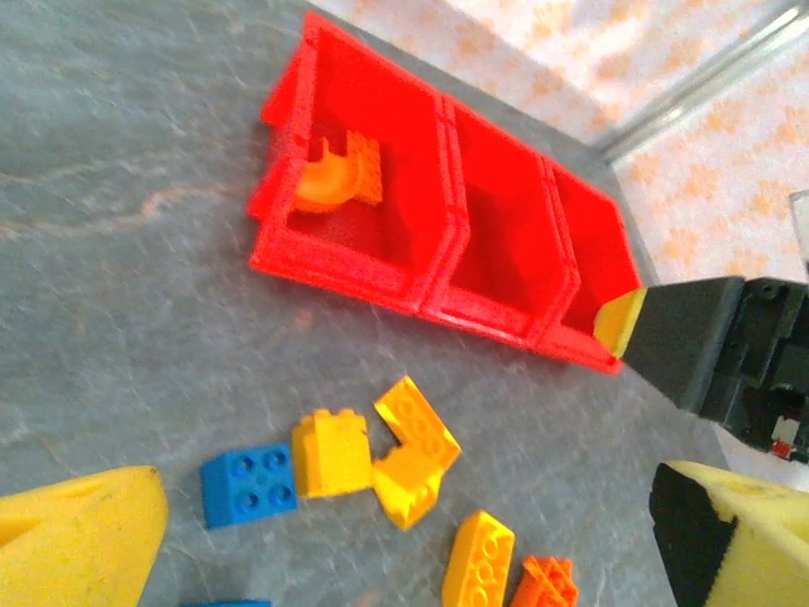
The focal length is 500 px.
Input: length the yellow brick at [402, 407] please
Output: approx. 6.5 cm
Input: Roughly how long would you say the blue brick at [248, 483] is?
Output: approx. 4.6 cm
Input: Not the length, the width: how wide is the yellow block at [406, 477]?
Output: approx. 4.0 cm
Input: Exceeds 7 cm in width: the blue brick at [248, 483]? (yes/no)
Output: no
